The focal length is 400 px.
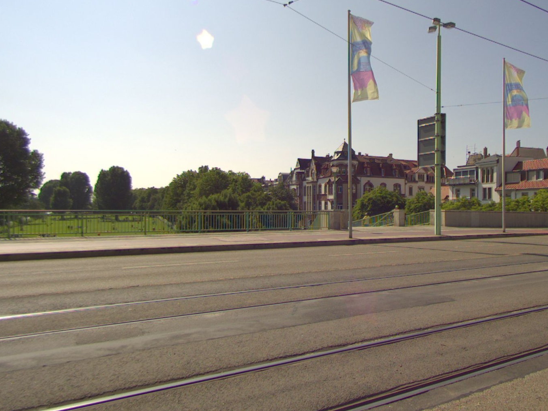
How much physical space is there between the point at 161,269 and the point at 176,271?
447 mm

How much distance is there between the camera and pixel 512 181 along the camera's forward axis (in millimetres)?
54546

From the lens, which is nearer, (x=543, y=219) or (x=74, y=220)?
(x=74, y=220)

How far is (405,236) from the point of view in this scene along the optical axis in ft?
60.3

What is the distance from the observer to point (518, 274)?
7.80 metres

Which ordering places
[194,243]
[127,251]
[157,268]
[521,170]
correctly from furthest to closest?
1. [521,170]
2. [194,243]
3. [127,251]
4. [157,268]

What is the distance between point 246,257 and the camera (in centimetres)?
1147

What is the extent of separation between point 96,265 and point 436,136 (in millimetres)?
16726

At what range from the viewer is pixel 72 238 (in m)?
15.6

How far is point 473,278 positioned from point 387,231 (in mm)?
12518

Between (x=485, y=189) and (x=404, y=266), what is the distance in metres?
58.4

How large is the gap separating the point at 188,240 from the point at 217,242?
43.3 inches

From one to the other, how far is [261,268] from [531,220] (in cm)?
2881

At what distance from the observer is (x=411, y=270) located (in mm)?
8425

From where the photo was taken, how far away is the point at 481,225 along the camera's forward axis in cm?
2508

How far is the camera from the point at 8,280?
8.18 m

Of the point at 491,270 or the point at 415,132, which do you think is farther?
the point at 415,132

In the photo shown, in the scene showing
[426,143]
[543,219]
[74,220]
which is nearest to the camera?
[74,220]

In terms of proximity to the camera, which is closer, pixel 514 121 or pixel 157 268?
pixel 157 268

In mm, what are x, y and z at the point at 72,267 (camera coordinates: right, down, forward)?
(-4617, 1373, 9837)

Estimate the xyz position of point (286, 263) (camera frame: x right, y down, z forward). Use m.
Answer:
(0.35, 1.41, 10.06)

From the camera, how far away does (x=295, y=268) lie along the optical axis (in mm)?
9291

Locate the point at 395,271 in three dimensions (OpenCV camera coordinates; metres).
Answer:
(2.61, 1.36, 8.34)
